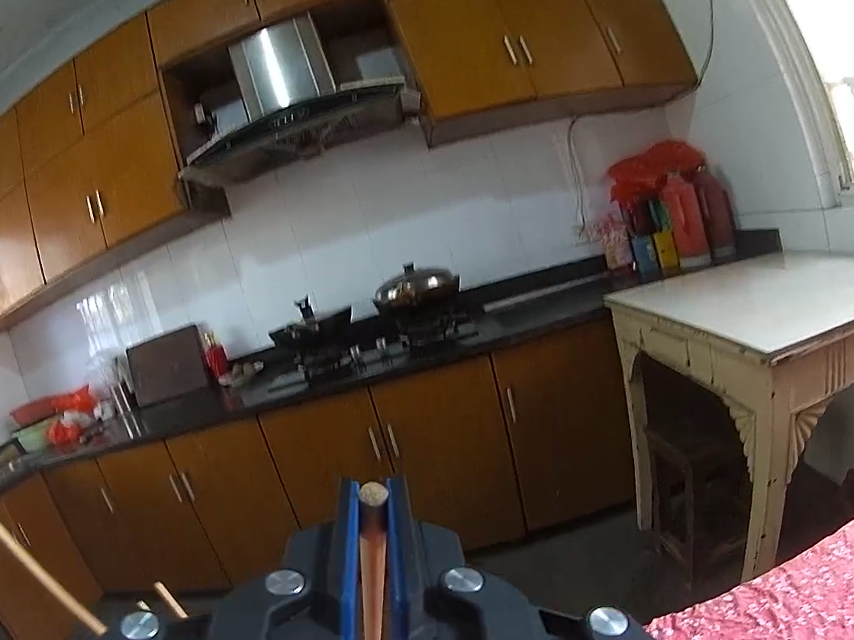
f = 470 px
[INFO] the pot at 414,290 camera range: 1.509 meters
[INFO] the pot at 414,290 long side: 0.285 meters
